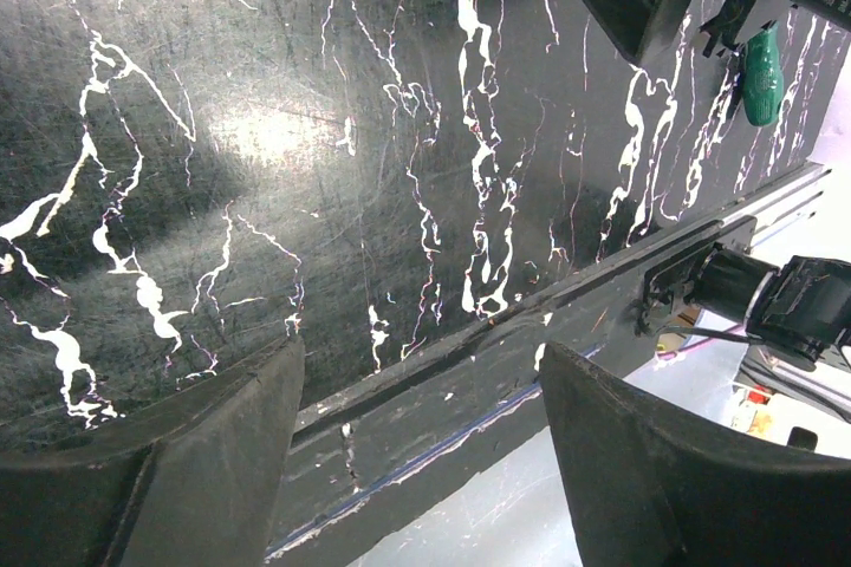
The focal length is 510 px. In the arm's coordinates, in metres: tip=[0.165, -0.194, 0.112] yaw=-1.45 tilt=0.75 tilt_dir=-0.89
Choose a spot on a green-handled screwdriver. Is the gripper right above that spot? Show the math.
Green-handled screwdriver: pixel (762, 58)
Going straight down, the gripper lands at: (277, 240)
Error right in the image ≈ 0.392 m
Error up in the image ≈ 0.055 m
Image right, in the arm's axes = (cos(yaw), sin(yaw)) = (cos(-1.45), sin(-1.45)) = (0.121, -0.993)
Image up, in the arm's axes = (-sin(yaw), cos(yaw)) = (0.993, 0.121)
Move = error right × image right + error up × image up = 0.392 × (0.121, -0.993) + 0.055 × (0.993, 0.121) = (0.102, -0.383) m
Target = tip + move = (0.165, -0.194) + (0.102, -0.383) = (0.267, -0.577) m
Length of the move = √(0.102² + (-0.383)²) = 0.396 m
Lined up (within 0.02 m)? 0.396 ≥ 0.02, so no
